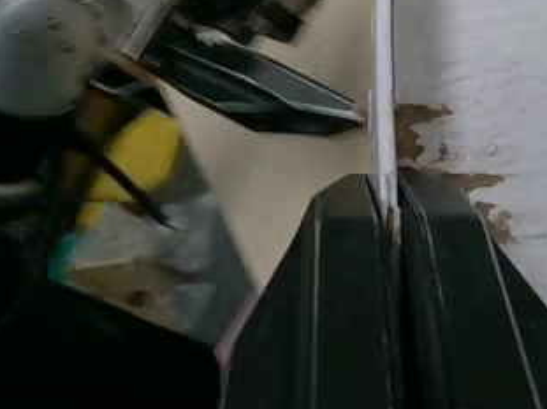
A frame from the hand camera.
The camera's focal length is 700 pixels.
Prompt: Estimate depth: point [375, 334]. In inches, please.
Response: Estimated at 2.5 inches.

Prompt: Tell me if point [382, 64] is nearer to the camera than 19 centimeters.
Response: yep

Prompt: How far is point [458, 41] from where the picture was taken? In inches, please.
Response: 4.9 inches from the camera.

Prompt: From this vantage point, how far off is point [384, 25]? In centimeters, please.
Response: It's 9.3 centimeters away.

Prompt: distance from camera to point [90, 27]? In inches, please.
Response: 10.3 inches or so.

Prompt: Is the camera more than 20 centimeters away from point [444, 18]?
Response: nope

